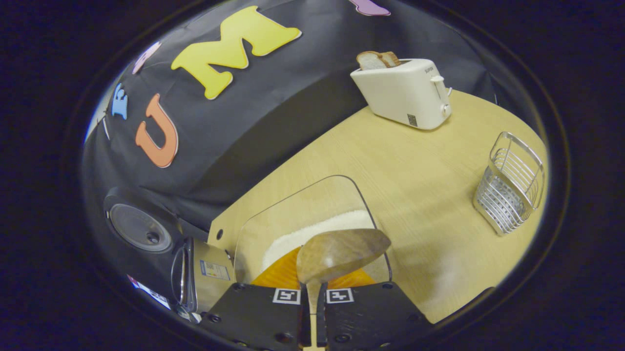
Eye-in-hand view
The spot at (429,134) has a depth from the camera of 25.5 centimeters.
Between the rice cooker @ (197,275) and the white toaster @ (405,90), the distance is 51.6 centimeters.
Seen from the camera, the rice cooker @ (197,275) lies at a depth of 17.3 centimeters.
The distance from the spot at (387,121) to the spot at (286,157) is 36.0 centimeters.
In camera coordinates, the spot at (375,103) has a depth of 34.1 centimeters.
